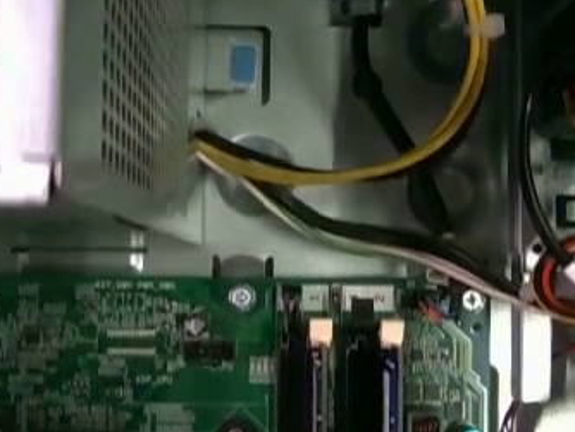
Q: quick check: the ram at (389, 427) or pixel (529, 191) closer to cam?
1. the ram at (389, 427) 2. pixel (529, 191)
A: 2
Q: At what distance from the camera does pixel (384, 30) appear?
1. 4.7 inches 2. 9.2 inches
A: 2
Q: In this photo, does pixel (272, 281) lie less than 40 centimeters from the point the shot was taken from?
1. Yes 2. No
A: 1
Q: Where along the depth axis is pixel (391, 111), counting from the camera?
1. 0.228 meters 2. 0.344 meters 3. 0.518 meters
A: 1
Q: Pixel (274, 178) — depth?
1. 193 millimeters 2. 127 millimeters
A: 1
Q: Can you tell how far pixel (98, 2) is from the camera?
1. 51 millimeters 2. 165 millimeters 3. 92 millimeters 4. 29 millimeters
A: 3
